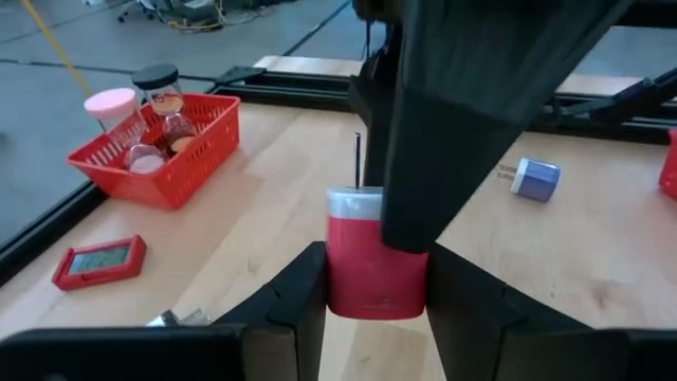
1. How far does the camera sit from pixel (98, 69)?
a. 564.2 cm
b. 292.7 cm
b
2. How far does the camera sit from pixel (280, 254)?
a. 29.3 cm
b. 57.6 cm
a
3. How far does the camera sit from pixel (365, 193)?
a. 5.1 cm
b. 8.9 cm
c. 2.9 cm
b
4. How far does the camera sit from pixel (625, 229)?
a. 19.1 cm
b. 28.5 cm
c. 42.5 cm
d. 12.8 cm
b
5. How far does the camera sit from pixel (491, 186)?
a. 33.6 cm
b. 15.5 cm
a
6. How far does the camera sit from pixel (149, 245)?
a. 15.4 cm
b. 7.7 cm
c. 31.1 cm
c
7. What's the 3D distance pixel (98, 69) to pixel (625, 229)?
a. 369.4 cm
b. 191.9 cm
a
8. What's the depth of pixel (25, 50) in this frame?
a. 347.3 cm
b. 490.4 cm
a
